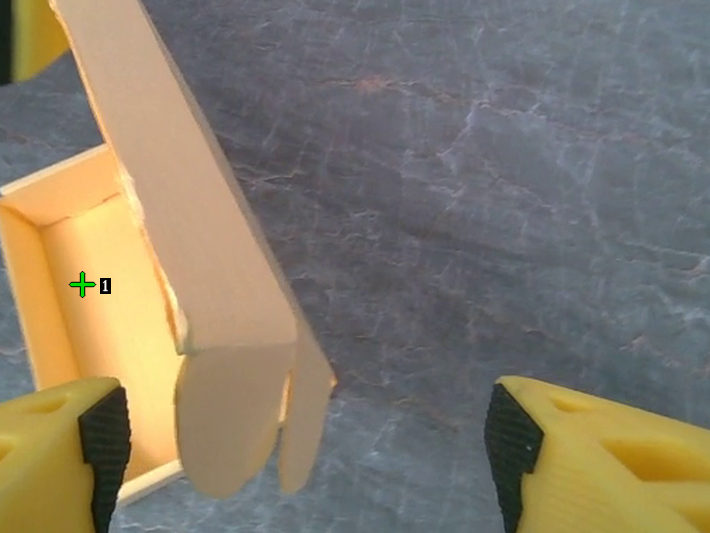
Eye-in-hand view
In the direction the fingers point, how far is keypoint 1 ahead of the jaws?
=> 161 mm
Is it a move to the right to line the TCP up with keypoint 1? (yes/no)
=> no
